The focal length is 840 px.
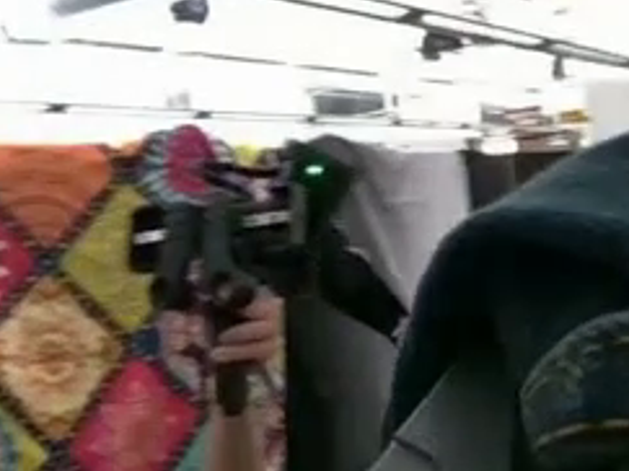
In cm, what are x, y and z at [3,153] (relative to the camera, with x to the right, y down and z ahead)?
(-63.7, -17.0, 185.2)

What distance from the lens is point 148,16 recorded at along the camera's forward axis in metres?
2.97

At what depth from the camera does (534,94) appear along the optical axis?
3.67 metres

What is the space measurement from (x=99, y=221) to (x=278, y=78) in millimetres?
1444

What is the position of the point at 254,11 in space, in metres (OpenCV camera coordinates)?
(-0.207, -0.826, 3.165)

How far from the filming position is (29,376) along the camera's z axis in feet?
5.83

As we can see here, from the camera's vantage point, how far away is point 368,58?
11.100ft

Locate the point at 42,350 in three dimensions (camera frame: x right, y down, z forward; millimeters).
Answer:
(-545, 235, 1799)

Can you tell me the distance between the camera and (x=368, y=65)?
133.29 inches

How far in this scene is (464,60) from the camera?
3.55 meters

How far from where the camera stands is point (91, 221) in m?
1.89

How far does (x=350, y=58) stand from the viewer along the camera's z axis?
3.35 metres

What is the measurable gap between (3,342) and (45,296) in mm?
121

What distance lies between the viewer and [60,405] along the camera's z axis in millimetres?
1792
